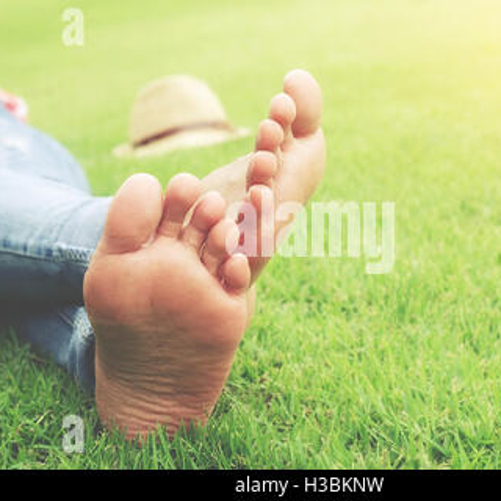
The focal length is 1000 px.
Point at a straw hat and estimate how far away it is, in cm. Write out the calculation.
Pixel: (176, 118)
Edge pixels: (129, 127), (223, 110)
Span in pixels = √((223 - 129)² + (127 - 110)²) = 96 px
Real span ≈ 20.0 cm
Distance from the camera = focal length × real span / span in pixels = 1000 × 20.0 / 96 = 208.3 cm
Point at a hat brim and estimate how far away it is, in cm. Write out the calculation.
Pixel: (180, 143)
Edge pixels: (113, 152), (248, 130)
Span in pixels = √((248 - 113)² + (152 - 130)²) = 137 px
Real span ≈ 28.1 cm
Distance from the camera = focal length × real span / span in pixels = 1000 × 28.1 / 137 = 205.1 cm
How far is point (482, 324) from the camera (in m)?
1.077
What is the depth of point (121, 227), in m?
0.843
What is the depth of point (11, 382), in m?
1.018
